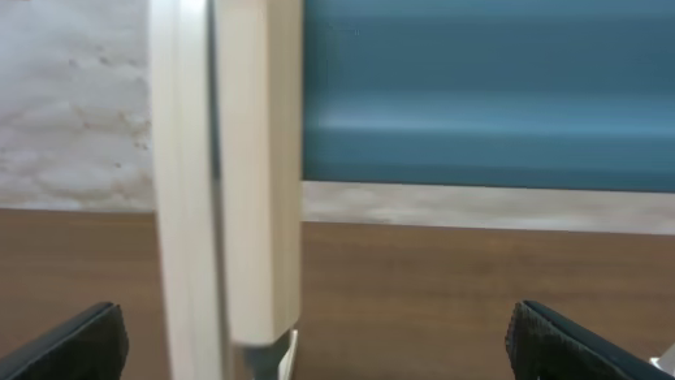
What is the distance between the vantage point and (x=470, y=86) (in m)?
0.143

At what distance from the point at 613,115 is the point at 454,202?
336 mm

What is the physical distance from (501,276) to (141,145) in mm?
401

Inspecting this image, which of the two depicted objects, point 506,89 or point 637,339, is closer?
point 506,89

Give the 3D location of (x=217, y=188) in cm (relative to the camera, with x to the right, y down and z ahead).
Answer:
(-4.5, -0.1, 15.7)

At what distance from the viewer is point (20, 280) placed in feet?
1.353

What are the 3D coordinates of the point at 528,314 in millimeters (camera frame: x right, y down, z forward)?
(43, 28, 99)

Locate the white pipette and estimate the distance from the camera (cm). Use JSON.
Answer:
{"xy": [256, 162], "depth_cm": 12.4}

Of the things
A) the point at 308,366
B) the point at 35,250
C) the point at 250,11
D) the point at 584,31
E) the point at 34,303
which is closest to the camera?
the point at 250,11

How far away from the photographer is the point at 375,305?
386 mm

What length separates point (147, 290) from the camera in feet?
1.319

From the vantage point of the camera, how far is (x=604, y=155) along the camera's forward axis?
0.142 meters

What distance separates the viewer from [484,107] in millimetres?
144

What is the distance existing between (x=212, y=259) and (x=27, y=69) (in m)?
0.422

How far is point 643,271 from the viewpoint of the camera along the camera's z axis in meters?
0.424

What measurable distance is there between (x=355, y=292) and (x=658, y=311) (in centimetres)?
25.9

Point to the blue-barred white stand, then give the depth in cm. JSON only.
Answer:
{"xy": [514, 82], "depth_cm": 14.2}

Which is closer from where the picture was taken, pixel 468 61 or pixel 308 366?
pixel 468 61

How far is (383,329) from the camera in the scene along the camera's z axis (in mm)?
362
